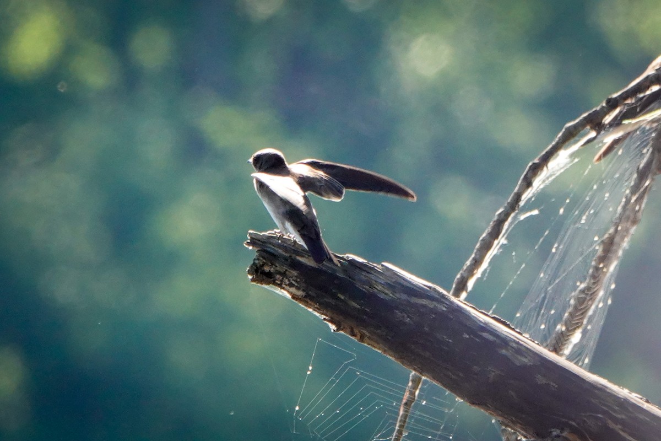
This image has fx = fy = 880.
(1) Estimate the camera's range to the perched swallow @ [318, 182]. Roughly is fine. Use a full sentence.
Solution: The image puts the perched swallow @ [318, 182] at a depth of 77 cm.
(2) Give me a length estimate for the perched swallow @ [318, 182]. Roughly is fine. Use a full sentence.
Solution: A ruler laid along the perched swallow @ [318, 182] would read about 14 cm.
